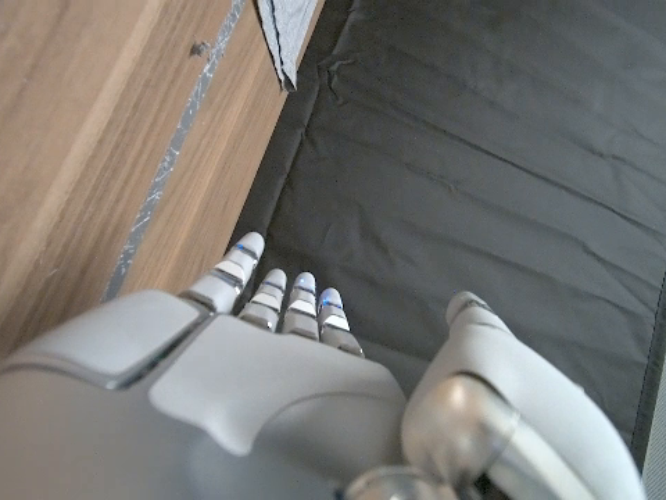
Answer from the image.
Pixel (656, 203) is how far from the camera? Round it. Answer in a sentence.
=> The camera sees pixel (656, 203) at a depth of 61 centimeters.
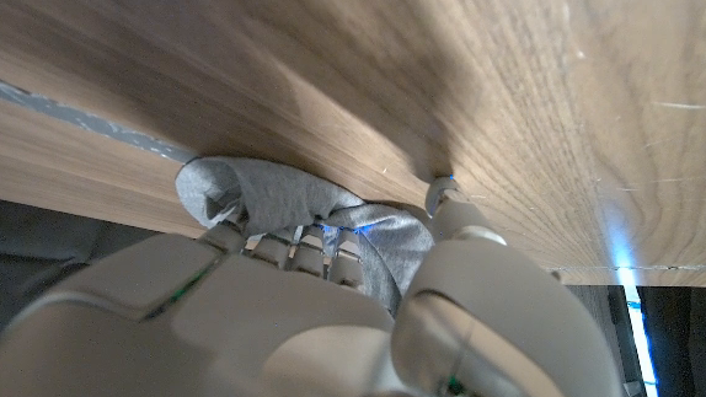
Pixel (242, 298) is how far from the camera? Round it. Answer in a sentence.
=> The camera sees pixel (242, 298) at a depth of 6 centimeters.
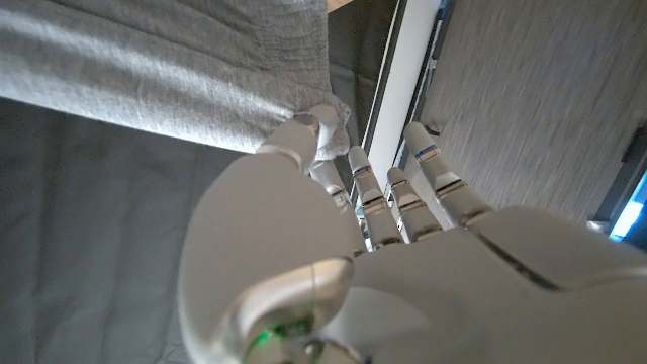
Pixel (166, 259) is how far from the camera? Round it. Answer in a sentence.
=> The camera sees pixel (166, 259) at a depth of 47 centimeters.
